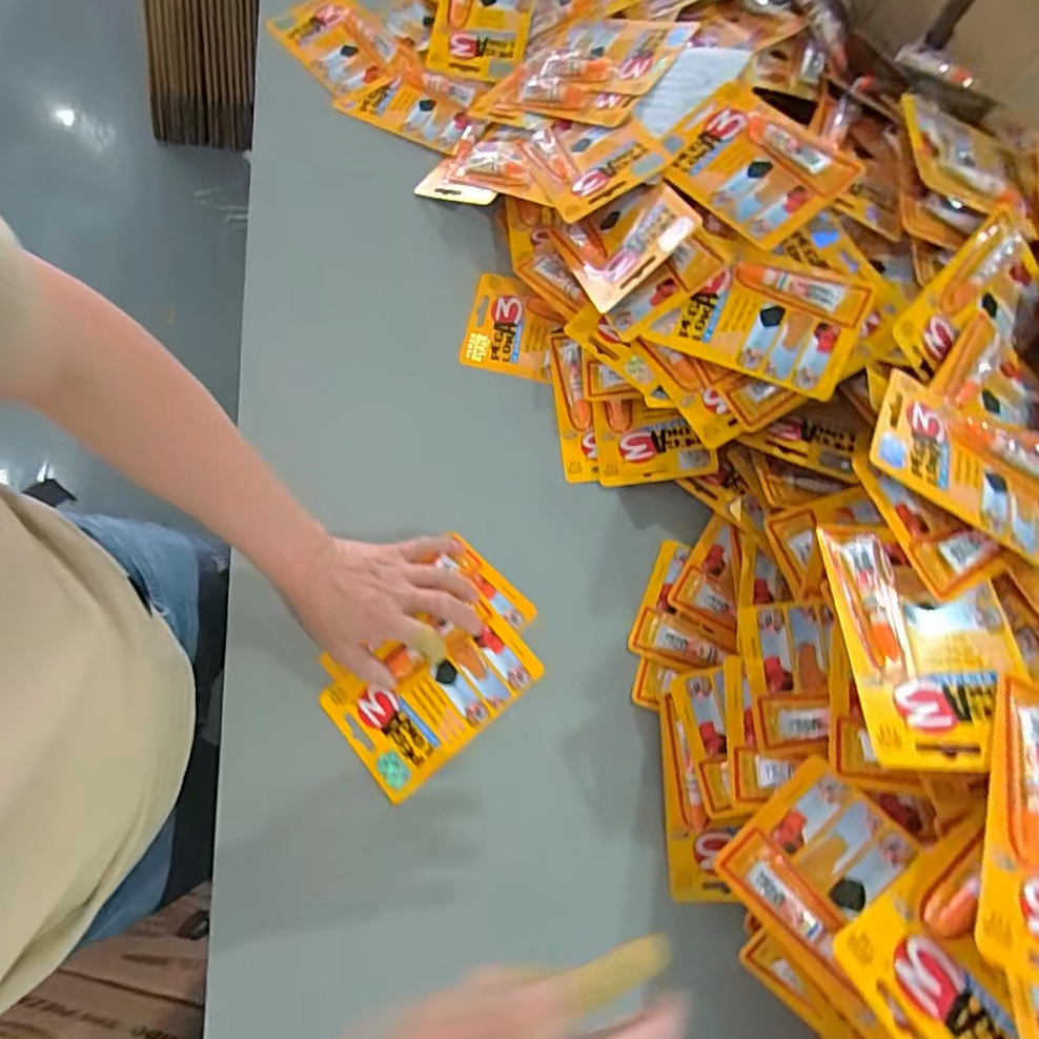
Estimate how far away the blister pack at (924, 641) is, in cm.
39.0
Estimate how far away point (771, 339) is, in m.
0.497
